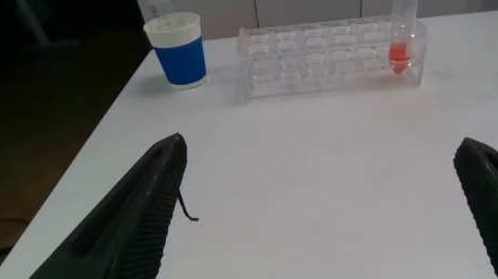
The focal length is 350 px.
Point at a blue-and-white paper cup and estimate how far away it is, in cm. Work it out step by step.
Location: (188, 74)
Edge pixels: (170, 13), (180, 88)
Size in the image = sqrt((180 - 170)^2 + (88 - 13)^2) = 76 px
True size: about 10.6 cm
Distance = focal length * true size / size in the image = 350 * 10.6 / 76 = 48.8 cm
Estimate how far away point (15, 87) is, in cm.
237.4
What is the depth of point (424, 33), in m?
0.42
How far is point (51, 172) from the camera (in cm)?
164.9
